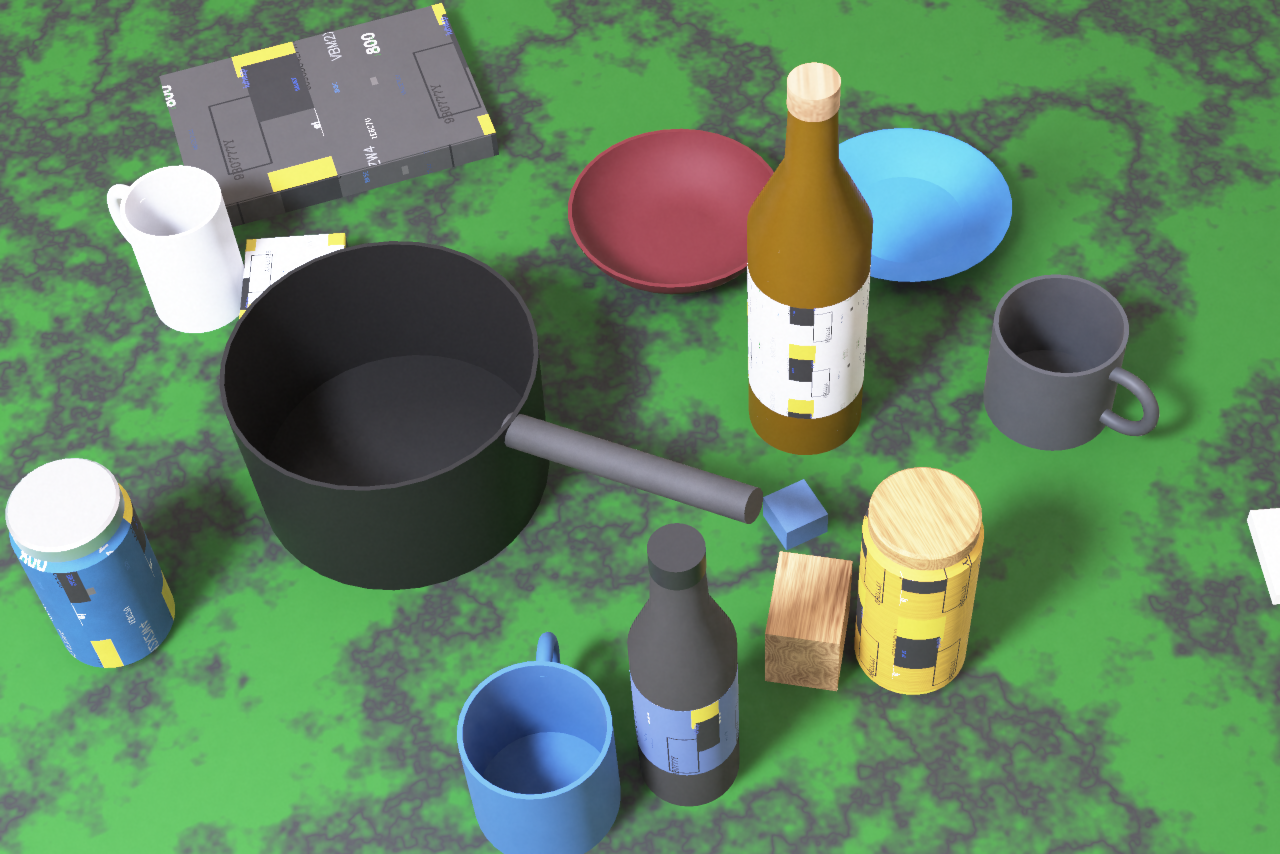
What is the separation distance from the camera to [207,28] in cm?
162.3

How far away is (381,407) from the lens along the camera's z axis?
1.38 m

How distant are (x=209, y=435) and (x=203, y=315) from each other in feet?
0.31

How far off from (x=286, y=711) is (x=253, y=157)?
0.46 metres

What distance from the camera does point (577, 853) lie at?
116.8 cm

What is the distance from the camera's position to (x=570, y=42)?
1592 mm

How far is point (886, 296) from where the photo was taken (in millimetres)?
1418

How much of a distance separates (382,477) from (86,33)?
1.745ft

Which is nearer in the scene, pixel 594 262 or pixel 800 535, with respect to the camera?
pixel 800 535

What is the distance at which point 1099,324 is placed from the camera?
133.1cm

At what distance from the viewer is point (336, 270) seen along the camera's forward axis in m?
1.32

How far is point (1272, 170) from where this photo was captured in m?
1.47

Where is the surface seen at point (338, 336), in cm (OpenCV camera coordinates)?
(-20.5, -6.2, 136.8)

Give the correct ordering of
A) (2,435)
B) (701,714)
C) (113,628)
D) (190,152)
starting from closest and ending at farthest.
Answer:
(701,714) < (113,628) < (2,435) < (190,152)

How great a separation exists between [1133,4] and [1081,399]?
44.7 centimetres

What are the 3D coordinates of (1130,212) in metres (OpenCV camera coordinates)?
(0.355, -0.155, 1.454)

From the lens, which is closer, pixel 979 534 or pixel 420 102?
pixel 979 534
